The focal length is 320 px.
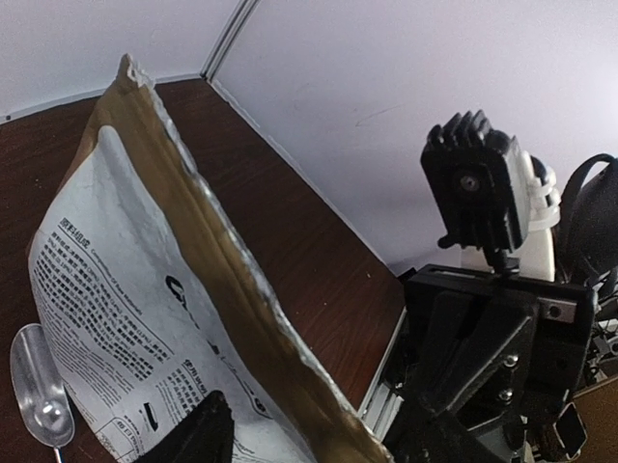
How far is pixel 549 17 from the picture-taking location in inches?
15.13

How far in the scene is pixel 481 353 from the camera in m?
0.107

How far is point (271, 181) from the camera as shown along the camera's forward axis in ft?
2.042

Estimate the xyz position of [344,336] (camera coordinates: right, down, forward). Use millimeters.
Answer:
(43, 155, 515)

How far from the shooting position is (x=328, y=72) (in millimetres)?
624

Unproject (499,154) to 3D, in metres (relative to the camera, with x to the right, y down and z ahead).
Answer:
(0.063, -0.030, 0.097)

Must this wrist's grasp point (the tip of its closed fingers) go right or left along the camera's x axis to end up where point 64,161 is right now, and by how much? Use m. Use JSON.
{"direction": "left", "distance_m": 0.371}

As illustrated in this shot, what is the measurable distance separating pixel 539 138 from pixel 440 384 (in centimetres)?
60.2

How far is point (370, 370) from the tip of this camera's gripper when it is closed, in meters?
0.451

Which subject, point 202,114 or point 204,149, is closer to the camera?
point 204,149

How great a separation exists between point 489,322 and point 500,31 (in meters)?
0.589

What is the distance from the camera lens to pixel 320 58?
61.5 centimetres

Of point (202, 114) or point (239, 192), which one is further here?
point (202, 114)

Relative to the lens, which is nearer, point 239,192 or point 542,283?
point 542,283

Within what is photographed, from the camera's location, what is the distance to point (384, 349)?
21.79 inches

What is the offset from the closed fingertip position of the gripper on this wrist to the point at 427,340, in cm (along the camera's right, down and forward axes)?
(4.4, -1.2, 3.2)

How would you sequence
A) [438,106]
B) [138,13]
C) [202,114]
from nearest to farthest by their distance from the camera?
[138,13] < [438,106] < [202,114]

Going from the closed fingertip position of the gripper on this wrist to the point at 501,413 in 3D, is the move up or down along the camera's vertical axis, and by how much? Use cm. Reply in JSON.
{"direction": "down", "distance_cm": 2.5}

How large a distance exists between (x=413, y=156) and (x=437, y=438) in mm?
629

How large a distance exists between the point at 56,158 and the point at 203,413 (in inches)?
18.97

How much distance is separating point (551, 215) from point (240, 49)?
771mm

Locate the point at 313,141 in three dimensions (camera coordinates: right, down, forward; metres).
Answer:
(-0.010, -0.227, 0.714)

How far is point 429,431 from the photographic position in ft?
0.247

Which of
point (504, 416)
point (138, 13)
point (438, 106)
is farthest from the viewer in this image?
point (438, 106)

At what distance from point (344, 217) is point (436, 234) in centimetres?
21.9

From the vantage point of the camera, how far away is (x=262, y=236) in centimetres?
52.9

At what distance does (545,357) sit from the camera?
0.126m
